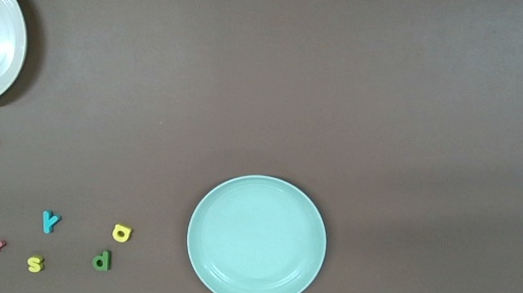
I'd like to know the width of the plate @ (256, 230). Reply in plain English.
=> About 19.8 centimetres across.
What is the depth value of the plate @ (256, 230)? Reply in plain English.
=> Looks like 57.9 centimetres.
